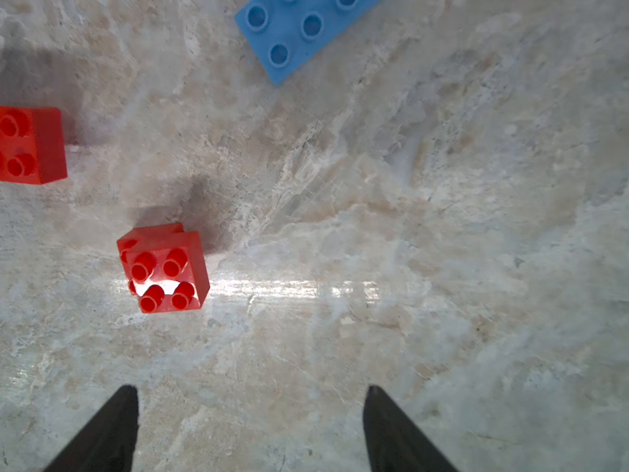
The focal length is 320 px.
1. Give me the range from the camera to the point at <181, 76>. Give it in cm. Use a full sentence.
The point at <181, 76> is at a depth of 14.8 cm.
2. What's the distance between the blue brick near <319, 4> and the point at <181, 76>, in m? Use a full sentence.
Between the blue brick near <319, 4> and the point at <181, 76>, the distance is 0.073 m.
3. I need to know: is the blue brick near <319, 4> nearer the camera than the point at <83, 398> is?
yep
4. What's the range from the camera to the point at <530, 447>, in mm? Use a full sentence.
From where the picture was taken, the point at <530, 447> is about 232 mm away.
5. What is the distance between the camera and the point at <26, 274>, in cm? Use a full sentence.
The point at <26, 274> lies at roughly 17.6 cm from the camera.
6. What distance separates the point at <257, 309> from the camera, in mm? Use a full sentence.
From where the picture was taken, the point at <257, 309> is about 193 mm away.
